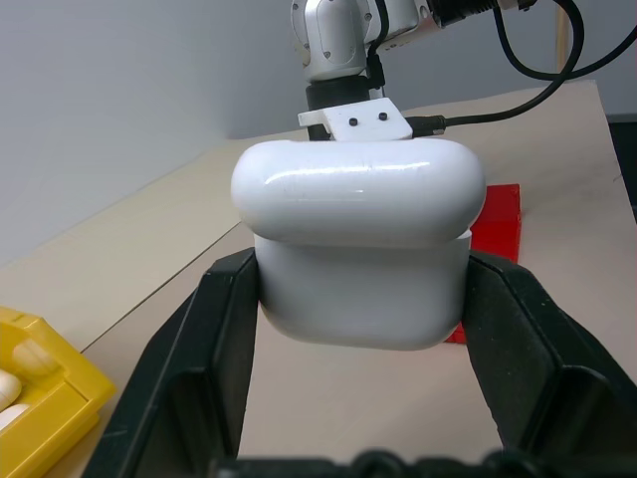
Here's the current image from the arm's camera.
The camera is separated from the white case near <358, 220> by 7 cm.
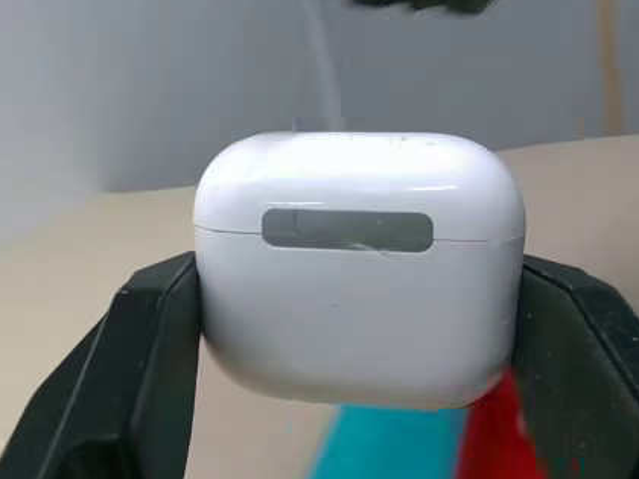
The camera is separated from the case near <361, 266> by 9 cm.
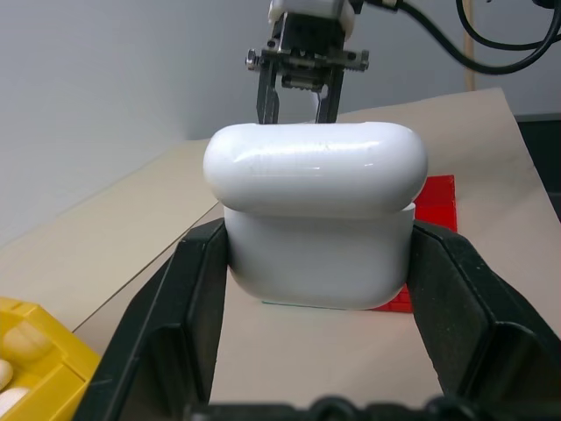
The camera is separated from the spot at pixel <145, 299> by 7 cm.
